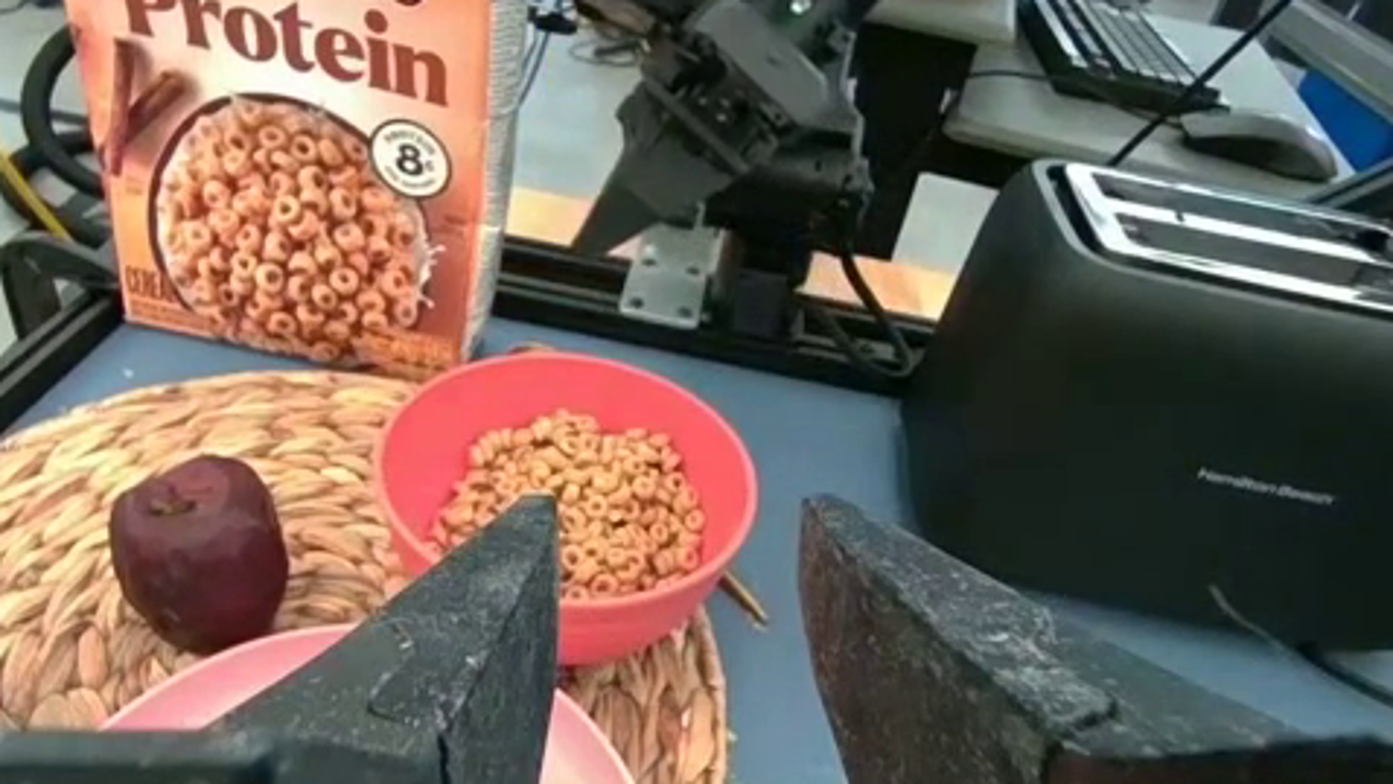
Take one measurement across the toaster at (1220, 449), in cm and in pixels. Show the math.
Physical size ≈ 20.1 cm
Edges: (1186, 618), (1271, 198)
Size in pixels = √((1271 − 1186)² + (618 − 198)²) = 429 px
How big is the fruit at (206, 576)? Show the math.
Physical size ≈ 6.8 cm
Edges: (171, 469), (230, 646)
Size in pixels = √((230 − 171)² + (646 − 469)²) = 187 px
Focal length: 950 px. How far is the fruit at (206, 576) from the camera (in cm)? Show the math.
Distance = focal length × physical size ÷ size in pixels = 950 × 6.8 ÷ 187 = 34.5 cm
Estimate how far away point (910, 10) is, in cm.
79.0
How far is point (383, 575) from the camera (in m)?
0.407
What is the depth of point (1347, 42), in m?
2.312
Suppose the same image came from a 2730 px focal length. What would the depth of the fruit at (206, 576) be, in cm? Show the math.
Distance = focal length × physical size ÷ size in pixels = 2730 × 6.8 ÷ 187 = 99.3 cm
